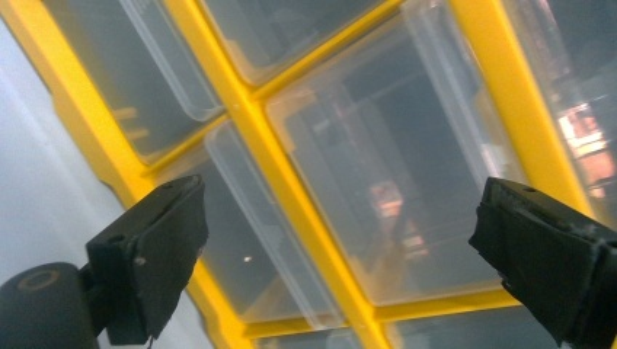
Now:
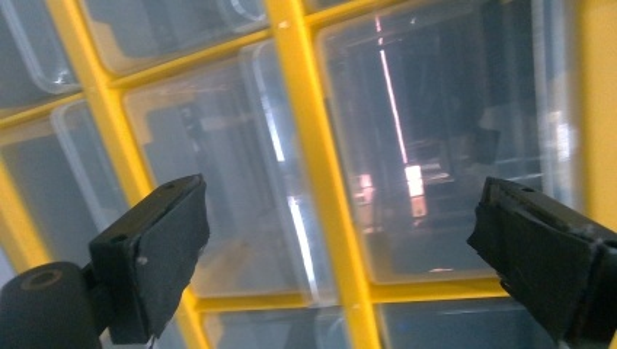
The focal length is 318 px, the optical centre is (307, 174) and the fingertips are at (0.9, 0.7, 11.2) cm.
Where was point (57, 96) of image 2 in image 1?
[205, 123]
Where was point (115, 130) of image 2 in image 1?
[264, 142]
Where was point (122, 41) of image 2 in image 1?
[249, 54]
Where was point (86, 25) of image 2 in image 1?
[221, 44]
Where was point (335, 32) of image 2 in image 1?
out of view
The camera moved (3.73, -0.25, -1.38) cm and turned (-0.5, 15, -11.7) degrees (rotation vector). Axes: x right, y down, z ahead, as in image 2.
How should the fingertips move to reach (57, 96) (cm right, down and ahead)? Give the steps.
Same point in image 1: (205, 123)
Lens distortion: small
With the camera's turn undone = (205, 123) rotated by (0.5, -15, 11.7) degrees = (118, 82)
Parallax in x = 118 − 57 = 61 px
Pixels from centre = 118 − 307 = -189 px
Depth = (focal length × move right − pixels from centre × move ahead) ÷ parallax = (318 × 3.73 − (-189) × (-1.38)) ÷ 61 = (1186.14 − 260.82) ÷ 61 = 925.32 ÷ 61 = 15.2 cm
Right of the camera ≈ -12.1 cm
Down from the camera ≈ -3.8 cm
From the fingertips = (right, down, depth) − fingertips = (-12.1, -3.8, 15.2) − (0.9, 0.7, 11.2) = (-13.0, -4.5, 4.0) cm
Between the fingers? no
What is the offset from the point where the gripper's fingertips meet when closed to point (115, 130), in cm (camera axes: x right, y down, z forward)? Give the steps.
Same point in image 1: (264, 142)
Lens distortion: small
With the camera's turn undone = (264, 142) rotated by (0.5, -15, 11.7) degrees = (183, 119)
Parallax in x = 183 − 115 = 68 px
Pixels from centre = 183 − 307 = -124 px
Depth = (focal length × move right − pixels from centre × move ahead) ÷ parallax = (318 × 3.73 − (-124) × (-1.38)) ÷ 68 = (1186.14 − 171.12) ÷ 68 = 1015.02 ÷ 68 = 14.9 cm
Right of the camera = (x − centre x) × depth ÷ focal length = (115 − 307) × 14.9 ÷ 318 = -9.0 cm
Down from the camera = (y − centre y) × depth ÷ focal length = (130 − 174) × 14.9 ÷ 318 = -2.1 cm
From the fingertips = (right, down, depth) − fingertips = (-9.0, -2.1, 14.9) − (0.9, 0.7, 11.2) = (-9.9, -2.8, 3.7) cm
Between the fingers? no
